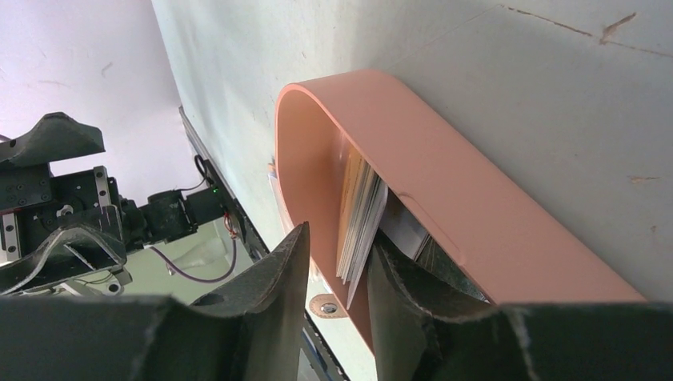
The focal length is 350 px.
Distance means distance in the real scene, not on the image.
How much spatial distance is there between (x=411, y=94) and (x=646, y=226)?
0.271 feet

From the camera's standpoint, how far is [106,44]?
2.218ft

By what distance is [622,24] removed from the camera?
0.077 meters

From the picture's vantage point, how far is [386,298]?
7.9cm

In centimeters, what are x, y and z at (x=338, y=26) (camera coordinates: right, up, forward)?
(0.1, 8.1, 17.0)

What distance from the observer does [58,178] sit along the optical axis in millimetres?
344

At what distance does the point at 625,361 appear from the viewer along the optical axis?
0.097 feet

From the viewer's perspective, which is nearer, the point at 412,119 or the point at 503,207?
the point at 503,207

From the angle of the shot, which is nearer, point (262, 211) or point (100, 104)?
point (262, 211)

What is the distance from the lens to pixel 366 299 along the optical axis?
0.559 feet

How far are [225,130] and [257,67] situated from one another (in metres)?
0.210

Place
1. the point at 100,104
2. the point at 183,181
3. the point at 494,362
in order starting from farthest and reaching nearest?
the point at 183,181 > the point at 100,104 > the point at 494,362

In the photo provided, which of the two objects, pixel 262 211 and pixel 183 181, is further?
pixel 183 181

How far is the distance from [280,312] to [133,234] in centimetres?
47.2

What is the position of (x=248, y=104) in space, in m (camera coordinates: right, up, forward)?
(-0.087, 0.085, 0.342)

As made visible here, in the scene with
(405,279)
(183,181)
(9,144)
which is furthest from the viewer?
(183,181)

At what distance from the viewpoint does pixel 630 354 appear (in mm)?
30

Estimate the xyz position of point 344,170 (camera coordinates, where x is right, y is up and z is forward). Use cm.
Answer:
(0.4, 1.1, 18.6)

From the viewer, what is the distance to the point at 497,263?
0.087 meters

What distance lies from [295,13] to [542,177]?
16.3 centimetres

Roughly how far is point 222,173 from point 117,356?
63.1cm

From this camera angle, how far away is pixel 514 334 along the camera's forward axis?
0.102 feet

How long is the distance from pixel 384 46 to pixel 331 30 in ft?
0.139
